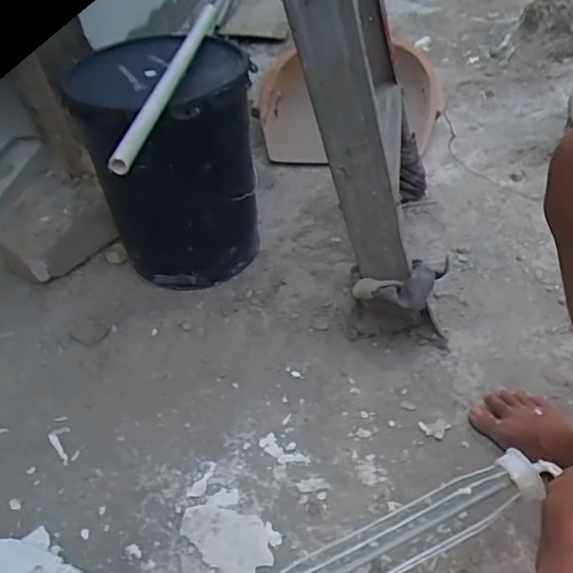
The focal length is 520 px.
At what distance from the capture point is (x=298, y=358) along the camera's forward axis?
830 mm

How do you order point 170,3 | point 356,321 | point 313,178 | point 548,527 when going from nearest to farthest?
point 548,527 → point 356,321 → point 313,178 → point 170,3

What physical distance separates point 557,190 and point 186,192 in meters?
0.54

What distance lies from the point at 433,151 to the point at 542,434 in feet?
2.57

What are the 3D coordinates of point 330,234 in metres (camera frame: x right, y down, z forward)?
(0.091, -0.106, 1.066)

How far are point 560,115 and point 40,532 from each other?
1.43m

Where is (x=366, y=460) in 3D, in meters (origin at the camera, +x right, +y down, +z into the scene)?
(0.106, 0.232, 0.696)

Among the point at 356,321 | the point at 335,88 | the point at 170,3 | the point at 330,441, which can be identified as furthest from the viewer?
the point at 170,3

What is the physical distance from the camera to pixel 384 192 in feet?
2.27

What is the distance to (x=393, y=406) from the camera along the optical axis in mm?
753

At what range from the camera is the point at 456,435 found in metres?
0.71

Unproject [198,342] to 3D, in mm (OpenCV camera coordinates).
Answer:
(-148, 94, 875)

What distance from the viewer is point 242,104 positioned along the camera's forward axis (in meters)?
0.77

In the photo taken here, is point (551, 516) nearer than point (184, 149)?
Yes

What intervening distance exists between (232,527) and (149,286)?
0.50 meters

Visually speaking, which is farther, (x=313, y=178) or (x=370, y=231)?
(x=313, y=178)

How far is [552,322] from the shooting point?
0.84m

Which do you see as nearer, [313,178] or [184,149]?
[184,149]

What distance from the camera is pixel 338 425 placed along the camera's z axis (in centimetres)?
73.8

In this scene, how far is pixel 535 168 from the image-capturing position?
116.9 centimetres

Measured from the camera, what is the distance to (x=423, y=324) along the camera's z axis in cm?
83.0

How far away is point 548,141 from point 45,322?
1186 millimetres

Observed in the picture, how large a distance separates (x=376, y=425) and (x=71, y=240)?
2.187ft
